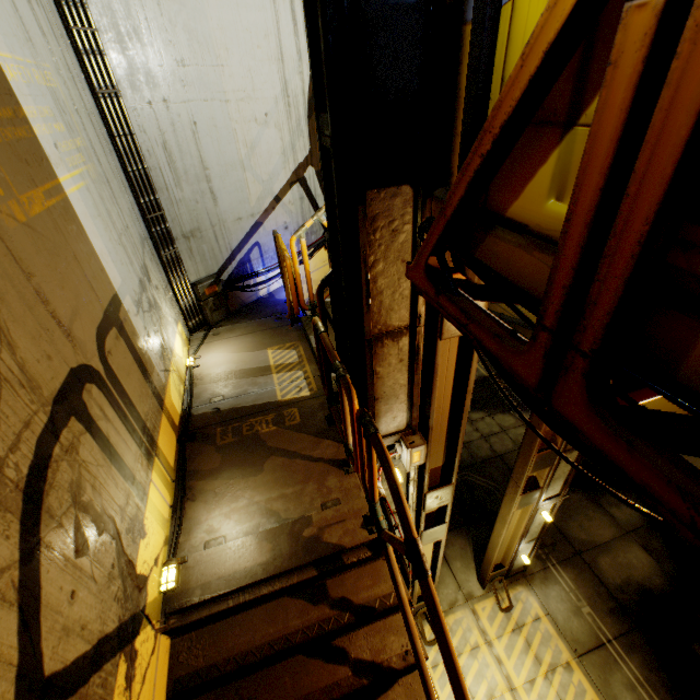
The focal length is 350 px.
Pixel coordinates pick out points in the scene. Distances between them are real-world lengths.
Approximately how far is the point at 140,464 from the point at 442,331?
9.67 ft

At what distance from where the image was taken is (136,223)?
467cm

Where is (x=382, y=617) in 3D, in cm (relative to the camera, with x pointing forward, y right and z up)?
(304, 28, -232)

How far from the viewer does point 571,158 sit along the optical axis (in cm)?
117

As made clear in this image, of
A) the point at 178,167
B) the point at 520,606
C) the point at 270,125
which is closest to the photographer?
the point at 178,167

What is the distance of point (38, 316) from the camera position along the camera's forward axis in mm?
2213

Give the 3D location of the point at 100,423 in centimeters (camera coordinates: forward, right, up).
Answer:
(261, -187, -55)

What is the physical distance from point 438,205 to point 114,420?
9.56 feet

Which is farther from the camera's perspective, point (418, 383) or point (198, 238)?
point (198, 238)

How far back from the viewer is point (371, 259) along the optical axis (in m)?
2.68

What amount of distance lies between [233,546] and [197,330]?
405cm

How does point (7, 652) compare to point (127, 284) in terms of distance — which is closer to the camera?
point (7, 652)

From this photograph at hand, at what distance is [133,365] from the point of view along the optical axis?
348 centimetres

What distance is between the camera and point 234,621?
9.52 feet

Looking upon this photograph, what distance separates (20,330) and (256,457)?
2.48 meters

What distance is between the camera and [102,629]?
2094mm

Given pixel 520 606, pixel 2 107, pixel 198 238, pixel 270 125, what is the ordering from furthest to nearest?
pixel 520 606
pixel 270 125
pixel 198 238
pixel 2 107

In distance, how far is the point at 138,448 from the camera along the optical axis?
10.3ft

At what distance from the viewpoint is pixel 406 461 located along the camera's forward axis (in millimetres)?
3906

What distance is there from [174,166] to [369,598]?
595 cm

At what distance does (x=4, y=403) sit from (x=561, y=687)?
9.59 metres

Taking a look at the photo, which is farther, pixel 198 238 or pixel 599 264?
pixel 198 238

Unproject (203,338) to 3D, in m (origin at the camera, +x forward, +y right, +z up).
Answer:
(5.97, -2.49, 0.20)
